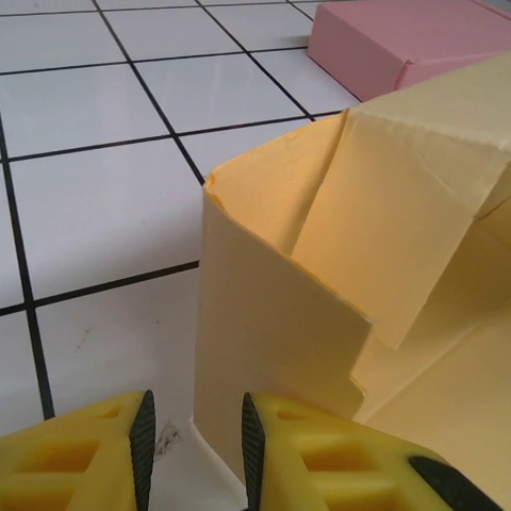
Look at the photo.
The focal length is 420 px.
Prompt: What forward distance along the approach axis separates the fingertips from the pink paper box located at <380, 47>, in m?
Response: 0.248

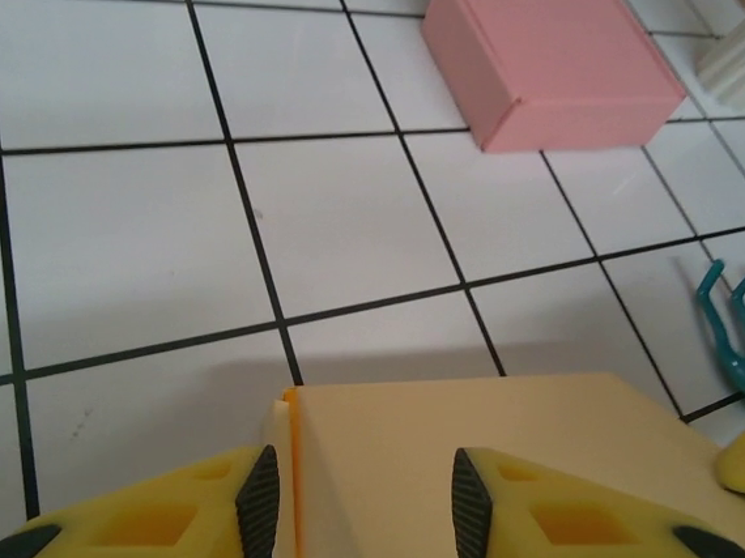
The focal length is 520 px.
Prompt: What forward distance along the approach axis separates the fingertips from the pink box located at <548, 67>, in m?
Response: 0.264

